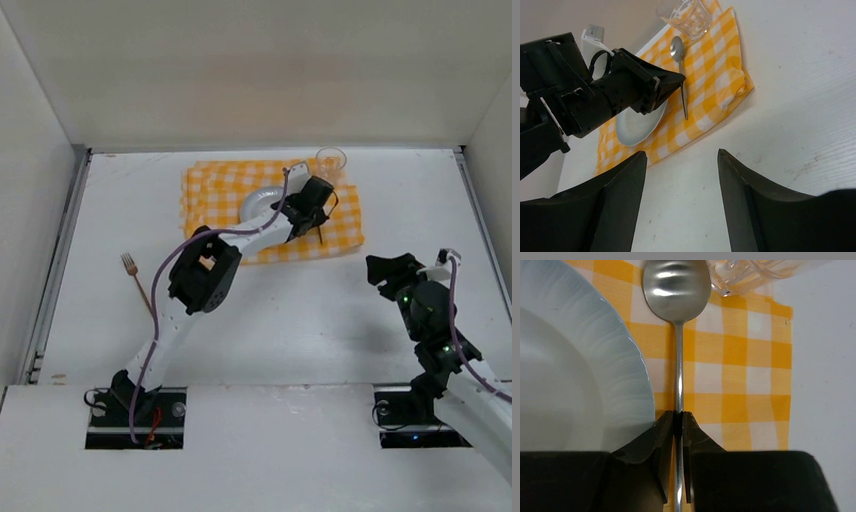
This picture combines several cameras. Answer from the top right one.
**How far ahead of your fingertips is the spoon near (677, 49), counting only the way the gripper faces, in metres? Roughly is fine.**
0.32 m along the approach axis.

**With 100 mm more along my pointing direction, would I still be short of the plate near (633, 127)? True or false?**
True.

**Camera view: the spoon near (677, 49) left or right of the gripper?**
Going by the photo, left.

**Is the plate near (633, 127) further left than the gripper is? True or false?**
True.

